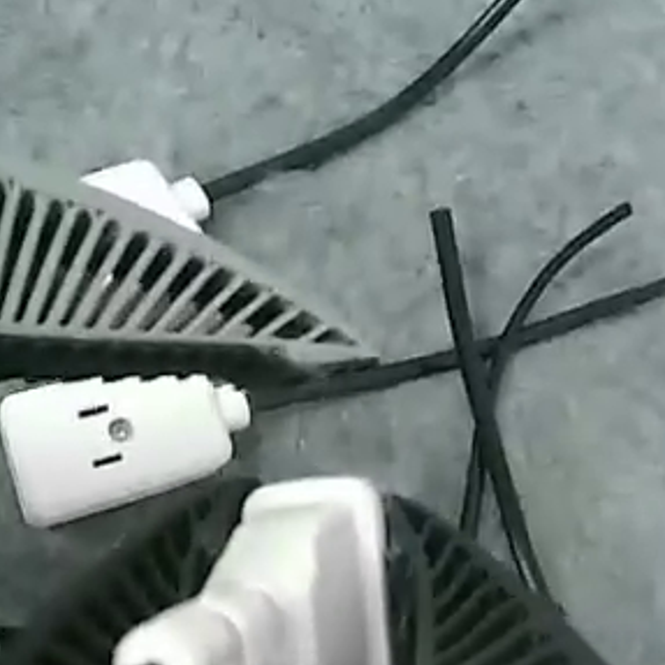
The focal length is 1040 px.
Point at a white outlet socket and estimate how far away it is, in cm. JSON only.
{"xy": [107, 450], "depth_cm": 23.8}
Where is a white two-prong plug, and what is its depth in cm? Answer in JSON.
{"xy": [293, 601], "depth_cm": 9.4}
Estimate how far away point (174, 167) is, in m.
0.283
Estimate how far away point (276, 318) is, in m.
0.136
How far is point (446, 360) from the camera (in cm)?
28.4
